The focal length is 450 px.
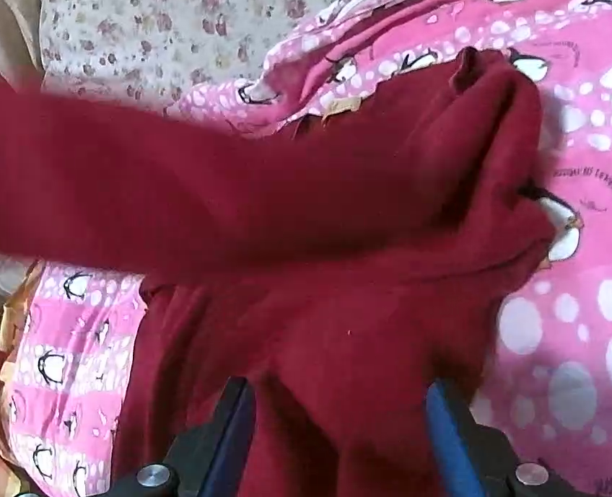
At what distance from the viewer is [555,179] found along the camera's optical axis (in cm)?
18.5

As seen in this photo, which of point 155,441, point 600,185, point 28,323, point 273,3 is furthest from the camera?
point 28,323

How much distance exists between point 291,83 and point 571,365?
0.417 metres

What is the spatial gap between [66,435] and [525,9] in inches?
27.63

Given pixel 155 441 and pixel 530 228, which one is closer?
pixel 530 228

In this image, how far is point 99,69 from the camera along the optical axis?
71.2 centimetres

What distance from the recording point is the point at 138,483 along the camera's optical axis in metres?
0.074

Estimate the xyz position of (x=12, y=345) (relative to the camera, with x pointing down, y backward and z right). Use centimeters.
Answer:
(16.8, -68.2, -54.8)

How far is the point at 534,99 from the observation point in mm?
193

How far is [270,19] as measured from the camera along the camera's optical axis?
0.482 metres

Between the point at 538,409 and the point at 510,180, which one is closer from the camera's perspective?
the point at 538,409

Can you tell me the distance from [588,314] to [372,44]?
361 millimetres

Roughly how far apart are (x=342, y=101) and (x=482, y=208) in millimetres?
253

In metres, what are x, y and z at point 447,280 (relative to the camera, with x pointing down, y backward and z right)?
(0.013, -0.177, 0.058)

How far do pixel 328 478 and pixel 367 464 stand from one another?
2.6 centimetres

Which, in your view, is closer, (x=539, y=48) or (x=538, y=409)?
(x=538, y=409)

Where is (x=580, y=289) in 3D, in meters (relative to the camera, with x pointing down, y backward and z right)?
(0.015, -0.147, 0.105)

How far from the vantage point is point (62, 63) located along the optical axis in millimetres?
733

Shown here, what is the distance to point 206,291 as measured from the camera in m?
0.346

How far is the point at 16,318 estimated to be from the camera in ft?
2.352

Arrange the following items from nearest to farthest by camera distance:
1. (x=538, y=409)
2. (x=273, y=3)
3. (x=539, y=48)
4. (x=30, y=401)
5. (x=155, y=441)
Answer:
(x=538, y=409)
(x=539, y=48)
(x=155, y=441)
(x=273, y=3)
(x=30, y=401)

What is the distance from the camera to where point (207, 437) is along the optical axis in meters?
0.092

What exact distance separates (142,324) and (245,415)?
338mm
